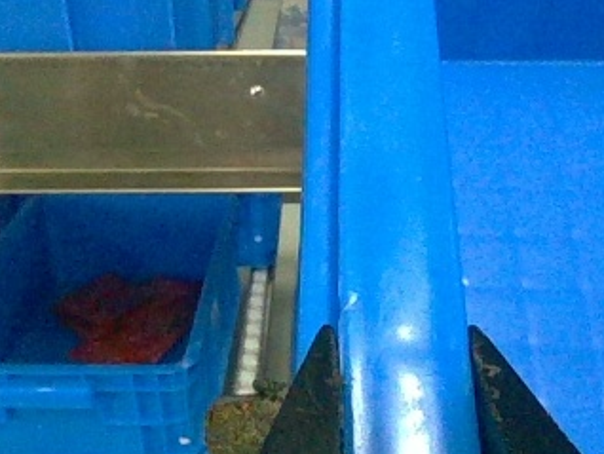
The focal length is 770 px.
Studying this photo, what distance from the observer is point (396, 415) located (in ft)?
0.273

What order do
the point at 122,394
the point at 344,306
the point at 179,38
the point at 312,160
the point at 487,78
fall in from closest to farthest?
1. the point at 344,306
2. the point at 312,160
3. the point at 487,78
4. the point at 179,38
5. the point at 122,394

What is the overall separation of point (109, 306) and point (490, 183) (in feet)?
2.698

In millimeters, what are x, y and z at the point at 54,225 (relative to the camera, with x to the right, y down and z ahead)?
(-327, -4, 1029)

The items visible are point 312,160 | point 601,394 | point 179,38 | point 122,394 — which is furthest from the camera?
point 122,394

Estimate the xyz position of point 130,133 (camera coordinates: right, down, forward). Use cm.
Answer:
(-11.0, -6.0, 49.3)

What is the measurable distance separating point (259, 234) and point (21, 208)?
12.27 inches

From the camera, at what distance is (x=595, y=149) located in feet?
0.939

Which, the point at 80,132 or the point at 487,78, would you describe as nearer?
the point at 487,78

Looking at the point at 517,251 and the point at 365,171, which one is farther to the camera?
the point at 517,251

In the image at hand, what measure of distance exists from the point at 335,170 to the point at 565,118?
0.682ft

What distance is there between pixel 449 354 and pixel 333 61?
6.0 cm

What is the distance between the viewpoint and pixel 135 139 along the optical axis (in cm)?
49.4

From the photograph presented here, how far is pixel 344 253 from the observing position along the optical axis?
9.8cm

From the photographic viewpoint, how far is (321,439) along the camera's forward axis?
7.9 centimetres

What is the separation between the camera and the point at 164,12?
0.468 m

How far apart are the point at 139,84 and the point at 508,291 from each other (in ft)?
0.976

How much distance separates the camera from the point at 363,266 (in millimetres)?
96

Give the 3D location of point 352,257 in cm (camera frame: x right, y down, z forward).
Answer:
(0.6, 0.4, 9.7)

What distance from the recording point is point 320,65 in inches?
5.19

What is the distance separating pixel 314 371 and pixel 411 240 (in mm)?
22

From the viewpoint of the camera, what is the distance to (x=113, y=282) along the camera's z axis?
1052mm

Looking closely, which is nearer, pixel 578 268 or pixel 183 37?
pixel 578 268
